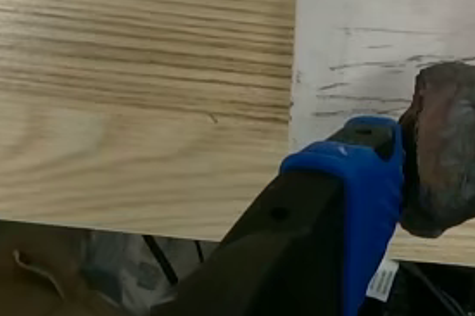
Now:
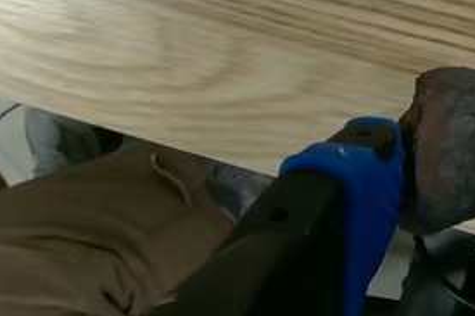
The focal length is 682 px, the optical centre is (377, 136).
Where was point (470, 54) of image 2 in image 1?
[241, 88]
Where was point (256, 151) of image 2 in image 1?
[72, 205]
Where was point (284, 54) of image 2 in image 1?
[78, 112]
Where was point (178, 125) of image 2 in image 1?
out of view
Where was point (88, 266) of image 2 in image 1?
out of view
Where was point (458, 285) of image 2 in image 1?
out of view
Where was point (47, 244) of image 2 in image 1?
out of view
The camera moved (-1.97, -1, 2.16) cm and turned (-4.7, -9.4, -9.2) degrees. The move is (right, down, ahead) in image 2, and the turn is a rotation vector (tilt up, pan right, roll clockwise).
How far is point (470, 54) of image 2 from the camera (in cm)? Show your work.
Same point in image 1: (241, 88)
Lens distortion: small
Without the rotation = (241, 88) rotated by (4.7, 9.4, 9.2) degrees = (367, 21)
Parallax in x = 367 − 470 = -103 px
Pixels from centre = 367 − 377 = -10 px
Depth = (focal length × move right − pixels from centre × move ahead) / parallax = (682 × (-1.97) − (-10) × 2.16) / (-103) = (-1343.54 − (-21.6)) / (-103) = -1321.94 / (-103) = 12.8 cm
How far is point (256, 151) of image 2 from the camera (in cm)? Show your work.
Same point in image 1: (72, 205)
Lens distortion: small
Without the rotation = (72, 205) rotated by (4.7, 9.4, 9.2) degrees = (196, 109)
Parallax in x = 196 − 256 = -60 px
Pixels from centre = 196 − 377 = -181 px
Depth = (focal length × move right − pixels from centre × move ahead) / parallax = (682 × (-1.97) − (-181) × 2.16) / (-60) = (-1343.54 − (-390.96)) / (-60) = -952.58 / (-60) = 15.9 cm
